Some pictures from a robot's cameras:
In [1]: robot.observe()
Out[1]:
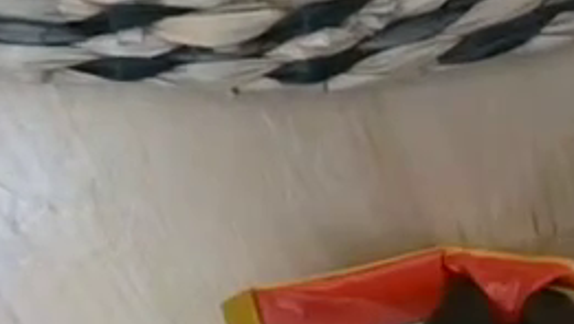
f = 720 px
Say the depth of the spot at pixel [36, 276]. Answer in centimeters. 10.5 centimeters
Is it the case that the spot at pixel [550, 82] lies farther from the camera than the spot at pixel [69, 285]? no
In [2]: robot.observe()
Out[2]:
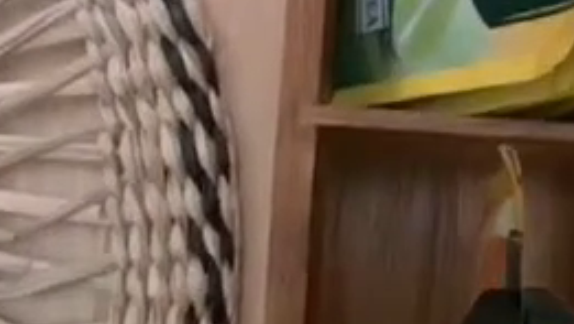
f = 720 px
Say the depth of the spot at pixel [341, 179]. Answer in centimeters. 18.0 centimeters
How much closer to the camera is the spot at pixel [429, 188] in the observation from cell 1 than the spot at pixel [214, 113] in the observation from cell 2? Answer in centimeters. 11.2 centimeters
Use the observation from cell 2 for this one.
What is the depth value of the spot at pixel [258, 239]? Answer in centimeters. 18.9 centimeters
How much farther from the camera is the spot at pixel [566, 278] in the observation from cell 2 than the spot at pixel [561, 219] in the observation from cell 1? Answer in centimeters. 8.3 centimeters
